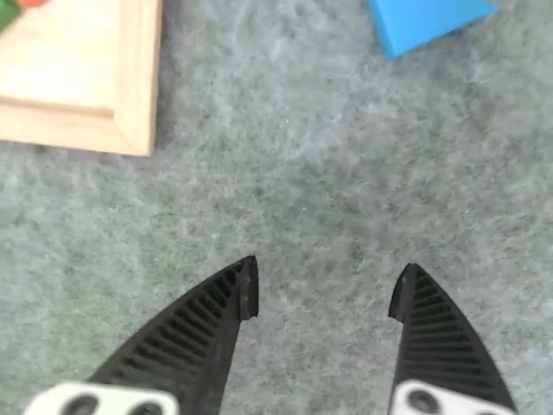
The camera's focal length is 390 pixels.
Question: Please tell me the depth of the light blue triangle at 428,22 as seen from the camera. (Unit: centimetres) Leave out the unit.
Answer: 12

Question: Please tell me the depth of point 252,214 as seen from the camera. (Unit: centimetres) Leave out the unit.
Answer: 14

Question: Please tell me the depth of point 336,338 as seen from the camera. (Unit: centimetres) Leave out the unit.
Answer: 15

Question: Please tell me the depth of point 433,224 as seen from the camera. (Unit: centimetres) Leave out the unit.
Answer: 15

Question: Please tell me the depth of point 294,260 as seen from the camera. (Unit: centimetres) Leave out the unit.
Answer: 14

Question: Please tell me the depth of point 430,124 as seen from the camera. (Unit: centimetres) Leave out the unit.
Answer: 14

